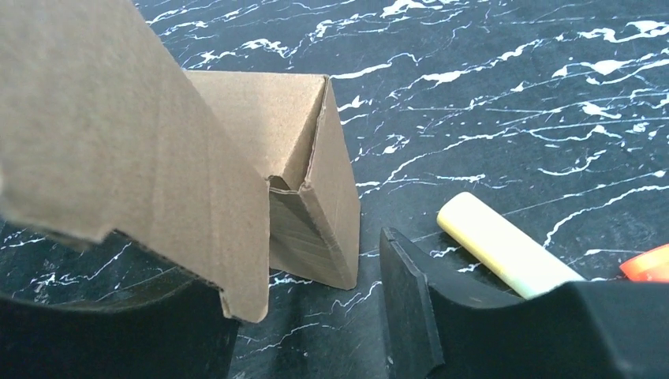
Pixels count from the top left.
Query: If the orange-capped marker at column 647, row 268 were reflected across the gripper in the camera view, which side of the gripper would it end up on, left or right?
Result: left
Query: In a selfie-style mirrored version of this photo, is the paper box at column 96, row 118 on the left side?
Result: no
Query: For the orange-capped marker at column 647, row 268 to come early in a sideways sweep across the picture, which side should the sweep start on, left or right?
Result: right
